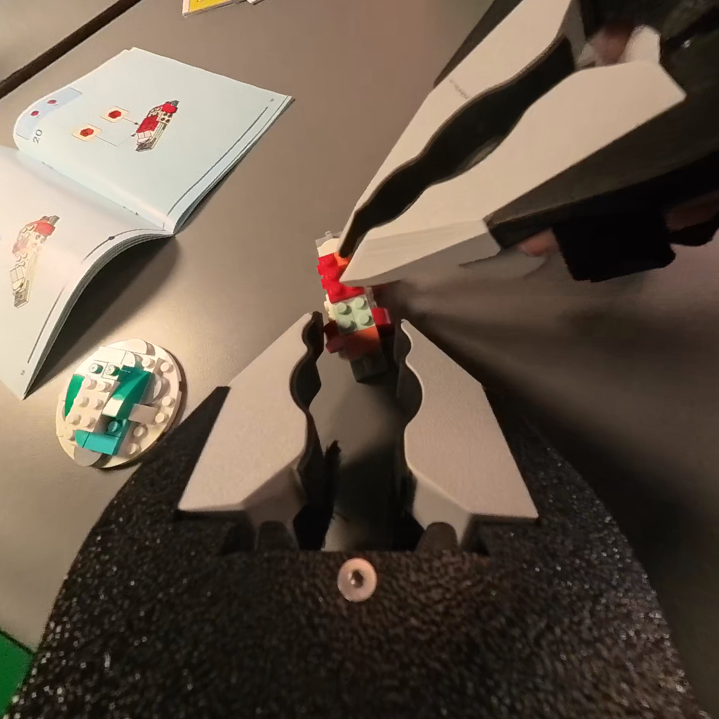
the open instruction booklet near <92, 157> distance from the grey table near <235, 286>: 15.5 centimeters
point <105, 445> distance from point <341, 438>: 10.7 centimeters
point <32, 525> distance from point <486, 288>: 24.1 centimeters
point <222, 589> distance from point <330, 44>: 32.5 centimeters
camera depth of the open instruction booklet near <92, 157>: 21.7 centimeters
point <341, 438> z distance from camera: 14.5 centimeters
